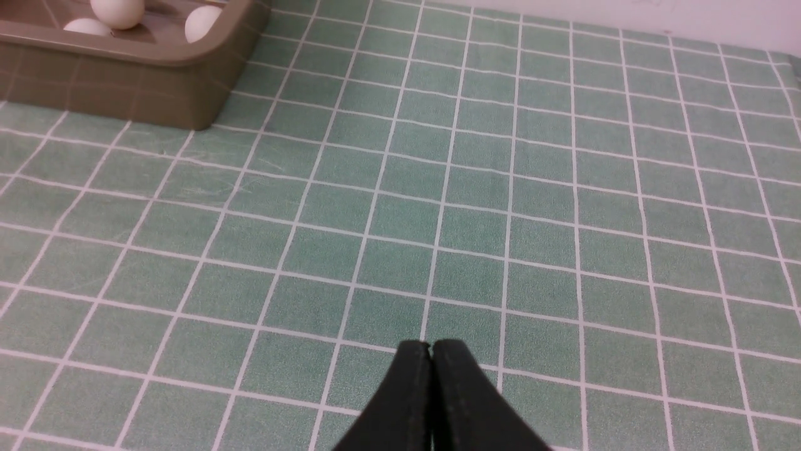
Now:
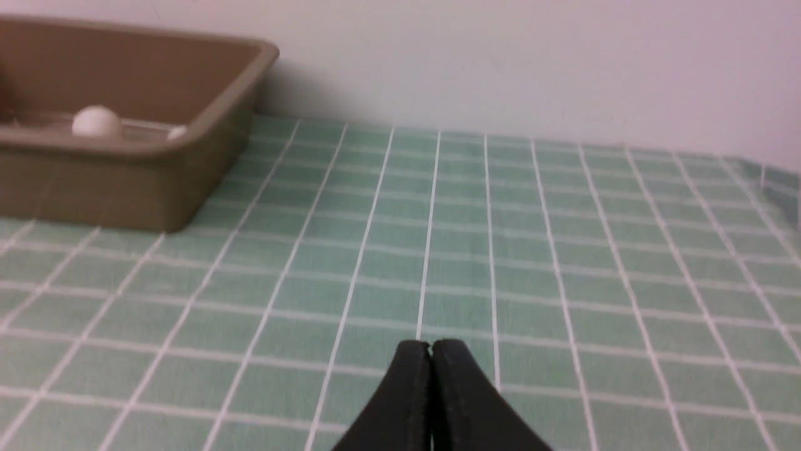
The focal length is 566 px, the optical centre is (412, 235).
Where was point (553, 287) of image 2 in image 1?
[568, 208]
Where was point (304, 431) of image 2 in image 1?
[330, 345]
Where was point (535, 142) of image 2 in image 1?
[574, 26]
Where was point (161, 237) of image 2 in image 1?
[191, 135]
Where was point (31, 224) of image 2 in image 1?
[64, 116]
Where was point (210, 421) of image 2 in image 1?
[248, 333]
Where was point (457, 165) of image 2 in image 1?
[488, 53]
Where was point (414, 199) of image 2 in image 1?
[440, 96]
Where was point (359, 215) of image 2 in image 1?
[384, 114]
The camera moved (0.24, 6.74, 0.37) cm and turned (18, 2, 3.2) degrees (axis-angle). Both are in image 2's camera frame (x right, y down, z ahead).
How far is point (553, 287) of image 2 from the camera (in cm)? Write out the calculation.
Same point in image 1: (568, 208)
Lens distortion: small
Corrected for the turn = (568, 208) rotated by (-18, -2, -3.2) degrees = (555, 380)
Parallax in y = 380 - 287 = 93 px
Pixels from centre = 380 - 235 = 145 px
Depth = (focal length * move down - pixels from centre * move ahead) / parallax = (566 * 6.74 - 145 * 0.37) / 93 = (3814.84 - 53.65) / 93 = 3761.19 / 93 = 40.4 cm
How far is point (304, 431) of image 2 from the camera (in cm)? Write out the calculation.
Same point in image 1: (330, 345)
Lens distortion: small
Corrected for the turn = (330, 345) rotated by (-18, -2, -3.2) degrees = (311, 556)
Parallax in y = 556 - 431 = 125 px
Pixels from centre = 556 - 235 = 321 px
Depth = (focal length * move down - pixels from centre * move ahead) / parallax = (566 * 6.74 - 321 * 0.37) / 125 = (3814.84 - 118.77) / 125 = 3696.07 / 125 = 29.6 cm
